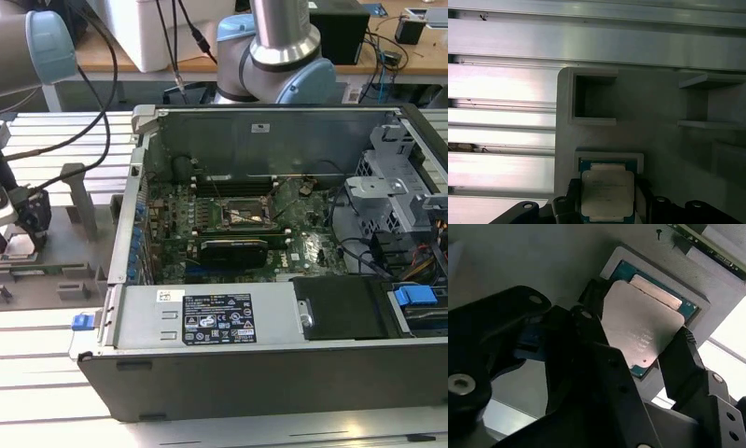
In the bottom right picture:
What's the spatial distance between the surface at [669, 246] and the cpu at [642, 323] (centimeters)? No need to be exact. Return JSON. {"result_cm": 4}
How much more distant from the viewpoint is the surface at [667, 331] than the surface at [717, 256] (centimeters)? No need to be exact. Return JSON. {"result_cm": 3}
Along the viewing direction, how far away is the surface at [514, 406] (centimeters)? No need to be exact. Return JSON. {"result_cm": 20}
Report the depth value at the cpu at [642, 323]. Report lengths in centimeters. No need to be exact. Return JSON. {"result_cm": 15}
